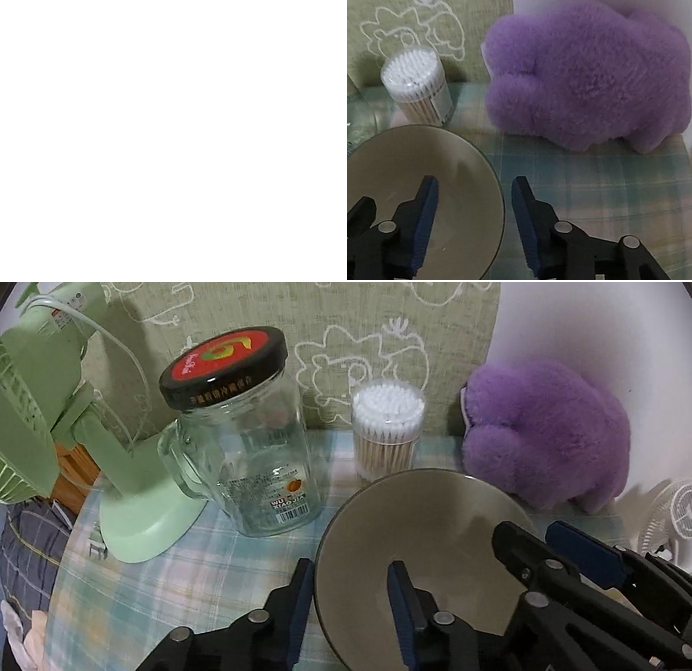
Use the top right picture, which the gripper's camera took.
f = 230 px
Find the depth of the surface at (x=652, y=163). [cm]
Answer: Roughly 21.9 cm
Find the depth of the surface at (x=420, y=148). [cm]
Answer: Roughly 15.4 cm
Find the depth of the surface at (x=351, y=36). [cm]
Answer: Roughly 20.4 cm
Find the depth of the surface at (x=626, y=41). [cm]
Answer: Roughly 16.0 cm
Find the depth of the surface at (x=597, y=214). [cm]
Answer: Roughly 19.4 cm
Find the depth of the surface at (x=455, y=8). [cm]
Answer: Roughly 19.7 cm
